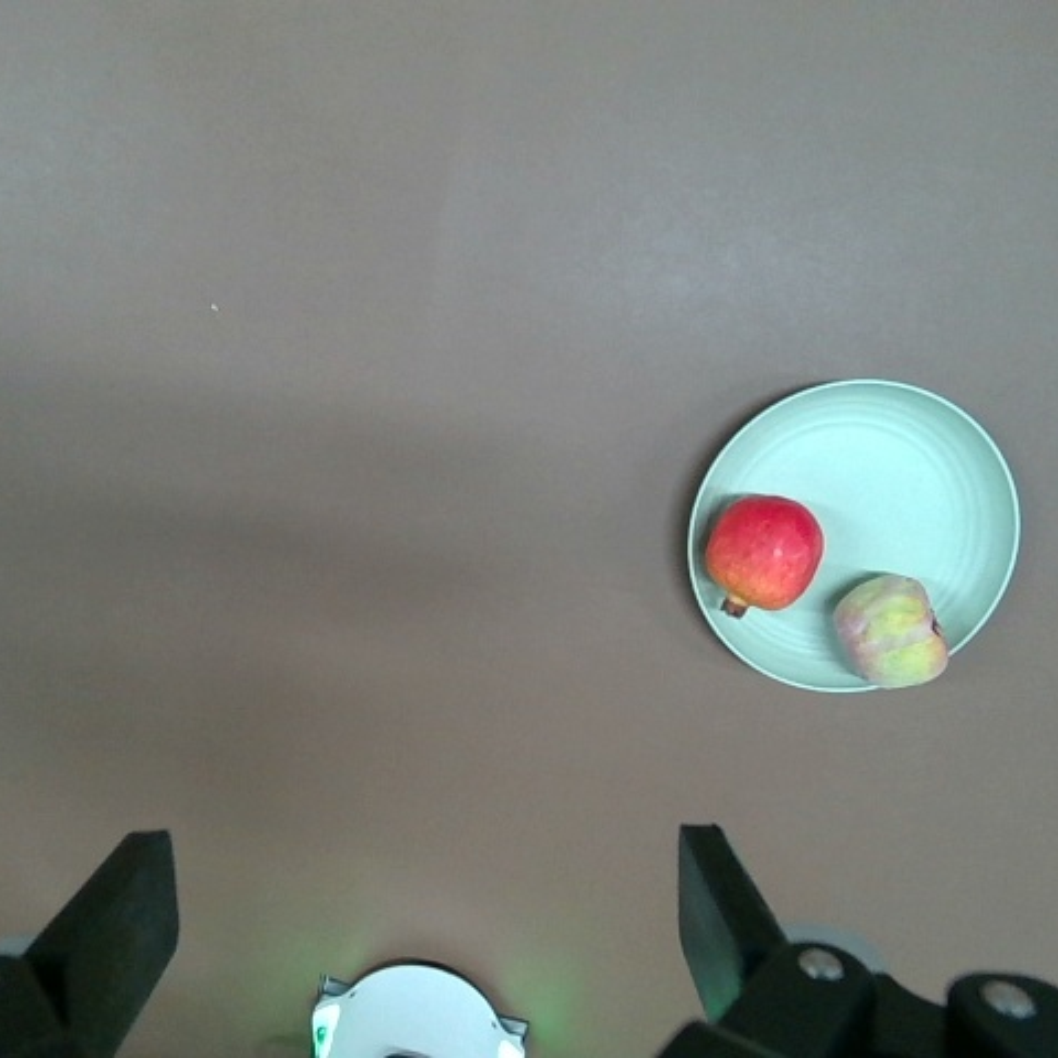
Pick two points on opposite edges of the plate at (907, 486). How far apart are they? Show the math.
Physical span ≈ 22.4 cm
Edge pixels: (700, 601), (1006, 464)
Span in the image = √((1006 - 700)² + (601 - 464)²) = 335 px
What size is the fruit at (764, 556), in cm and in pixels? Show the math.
Physical span ≈ 7.2 cm
Edge pixels: (706, 556), (821, 556)
Span in the image = 821 - 706 = 115 px
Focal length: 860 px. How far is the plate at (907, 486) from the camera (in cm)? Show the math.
Distance = focal length × physical span / span in the image = 860 × 22.4 / 335 = 57.5 cm
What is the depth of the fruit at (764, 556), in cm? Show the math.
Distance = focal length × physical span / span in the image = 860 × 7.2 / 115 = 53.8 cm
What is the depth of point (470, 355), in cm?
60.6
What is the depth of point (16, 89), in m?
0.591
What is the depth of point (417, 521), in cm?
63.8
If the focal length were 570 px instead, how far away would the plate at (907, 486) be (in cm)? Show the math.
Distance = focal length × physical span / span in the image = 570 × 22.4 / 335 = 38.1 cm
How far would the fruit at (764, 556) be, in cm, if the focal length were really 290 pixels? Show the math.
Distance = focal length × physical span / span in the image = 290 × 7.2 / 115 = 18.2 cm
